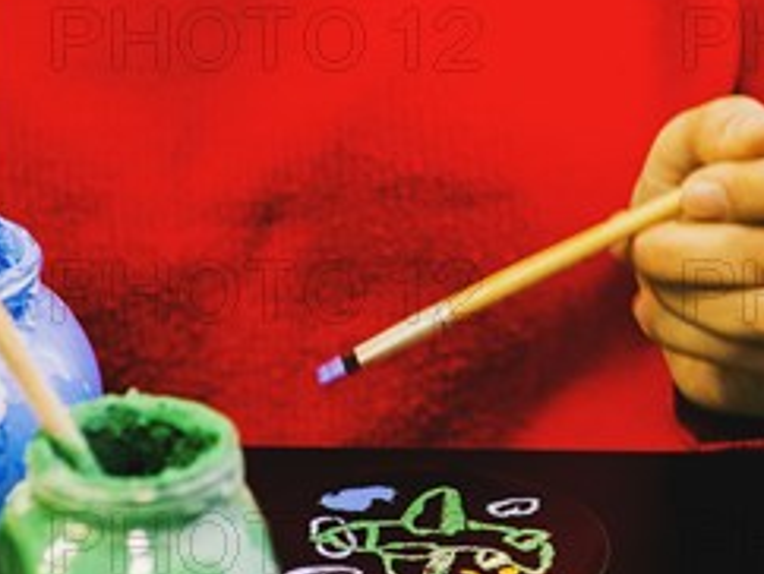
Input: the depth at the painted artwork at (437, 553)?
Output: Close to 0.794 m.
